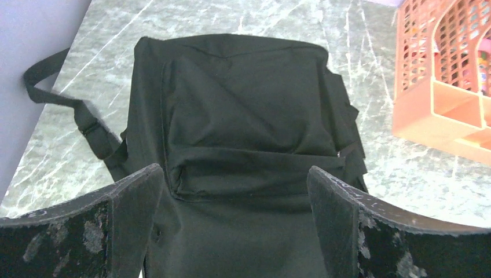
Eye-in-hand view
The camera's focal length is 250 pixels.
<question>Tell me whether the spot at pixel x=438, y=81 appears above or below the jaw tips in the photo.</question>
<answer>above</answer>
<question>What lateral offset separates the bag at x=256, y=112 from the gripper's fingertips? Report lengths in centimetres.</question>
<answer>2.0 cm to the right</answer>
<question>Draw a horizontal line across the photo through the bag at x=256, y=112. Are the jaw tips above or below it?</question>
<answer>below</answer>
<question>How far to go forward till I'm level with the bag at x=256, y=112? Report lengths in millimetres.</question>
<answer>146 mm</answer>
